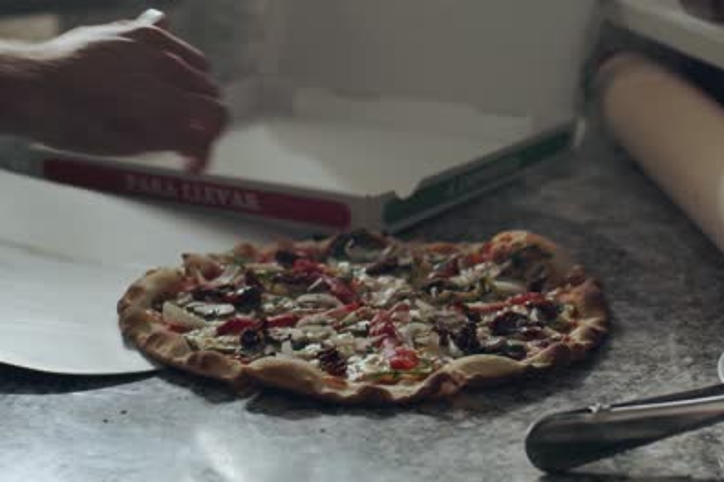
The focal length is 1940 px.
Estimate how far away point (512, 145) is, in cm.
148.4
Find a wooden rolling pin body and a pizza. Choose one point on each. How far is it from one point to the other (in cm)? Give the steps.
Wooden rolling pin body: at (712, 167), depth ~ 133.2 cm
Pizza: at (368, 314), depth ~ 122.4 cm
Gap in the image plane ~ 25.3 cm
Depth gap = 133.2 - 122.4 = 10.8 cm
Straight-line distance = sqrt(gap in the image plane**2 + depth gap**2) = sqrt(25.3**2 + 10.8**2) = 27.5 cm
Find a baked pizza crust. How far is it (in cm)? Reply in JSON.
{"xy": [346, 389], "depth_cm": 112.7}
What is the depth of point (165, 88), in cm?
130.2
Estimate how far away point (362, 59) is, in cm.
162.5
